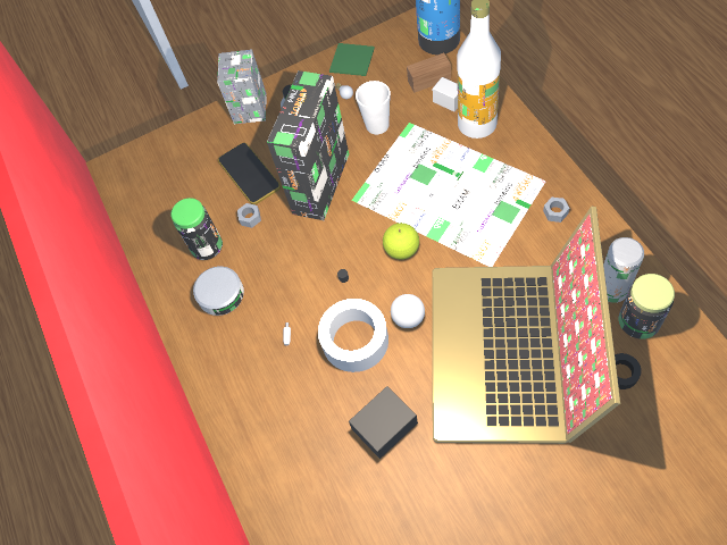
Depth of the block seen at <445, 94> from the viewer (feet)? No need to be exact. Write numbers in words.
Five feet
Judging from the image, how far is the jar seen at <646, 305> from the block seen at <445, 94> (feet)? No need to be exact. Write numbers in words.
Two feet
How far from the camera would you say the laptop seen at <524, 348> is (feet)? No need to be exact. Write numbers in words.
Four feet
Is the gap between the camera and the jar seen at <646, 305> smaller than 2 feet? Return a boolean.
False
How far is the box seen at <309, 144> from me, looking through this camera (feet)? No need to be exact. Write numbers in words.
Four feet
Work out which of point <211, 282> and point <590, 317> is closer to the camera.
Point <590, 317>
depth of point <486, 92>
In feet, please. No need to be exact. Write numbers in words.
Five feet
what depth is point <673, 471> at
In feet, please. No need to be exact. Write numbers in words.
Four feet
